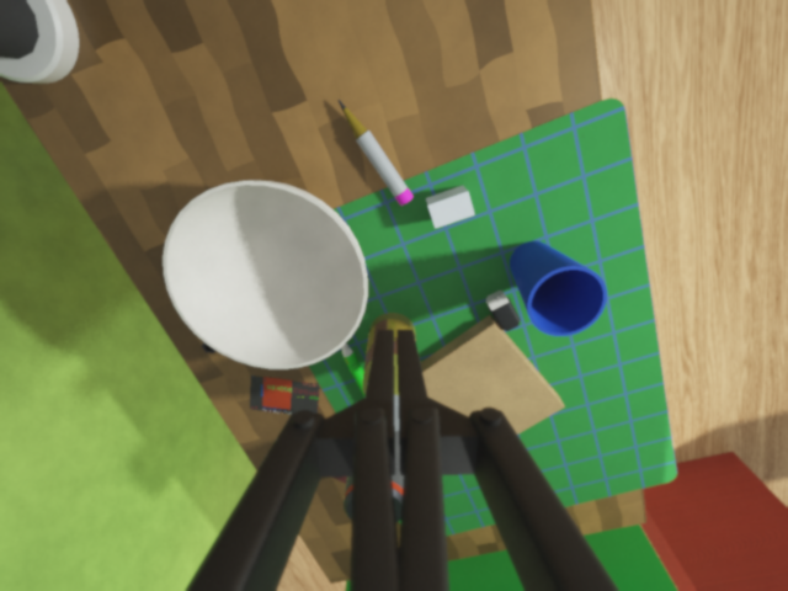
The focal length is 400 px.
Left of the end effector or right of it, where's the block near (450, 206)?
right

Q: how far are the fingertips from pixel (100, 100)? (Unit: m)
0.40

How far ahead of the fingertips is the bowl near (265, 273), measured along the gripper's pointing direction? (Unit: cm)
29

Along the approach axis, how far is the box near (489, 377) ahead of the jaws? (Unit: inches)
11

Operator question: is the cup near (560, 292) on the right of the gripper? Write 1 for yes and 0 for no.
1

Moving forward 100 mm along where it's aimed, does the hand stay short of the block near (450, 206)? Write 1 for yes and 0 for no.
1

